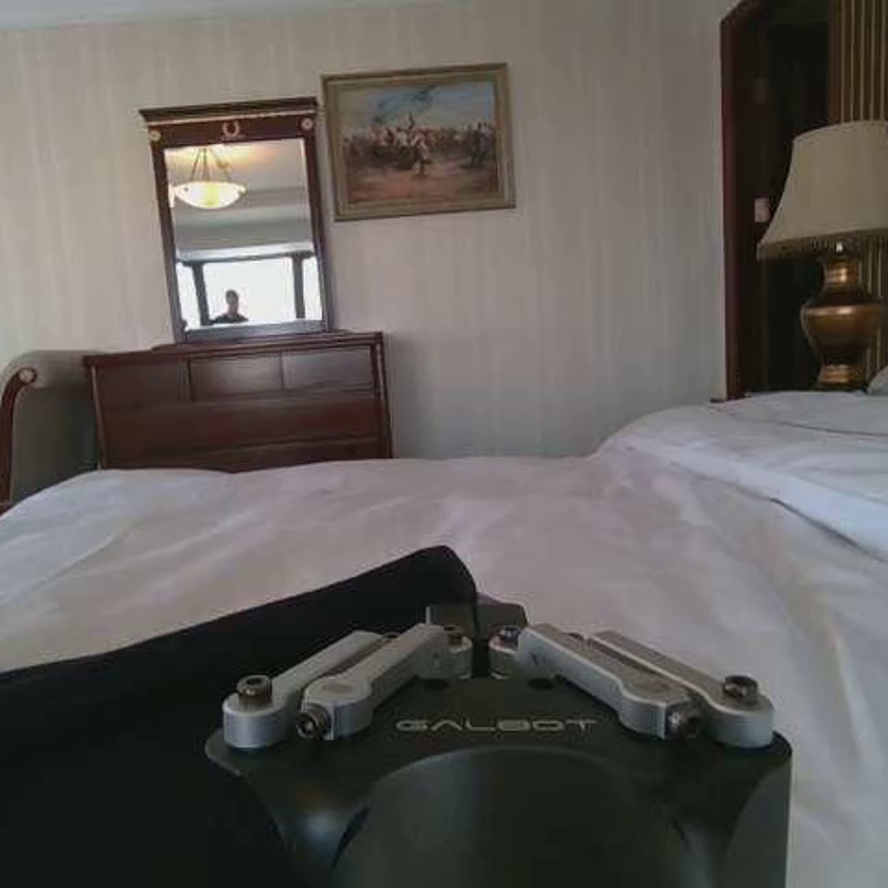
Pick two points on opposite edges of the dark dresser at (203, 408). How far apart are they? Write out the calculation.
Actual size ≈ 112.5 cm
Opposite edges: (97, 417), (385, 393)
Size in the image = sqrt((385 - 97)^2 + (417 - 393)^2) = 289 px
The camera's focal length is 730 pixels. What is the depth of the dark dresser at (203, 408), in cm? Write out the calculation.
Depth = focal length * actual size / size in the image = 730 * 112.5 / 289 = 284.2 cm
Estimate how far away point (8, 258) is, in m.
3.15
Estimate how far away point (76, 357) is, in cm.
276.3
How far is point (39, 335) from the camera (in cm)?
320.8
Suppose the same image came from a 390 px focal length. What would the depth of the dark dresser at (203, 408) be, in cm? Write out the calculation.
Depth = focal length * actual size / size in the image = 390 * 112.5 / 289 = 151.8 cm
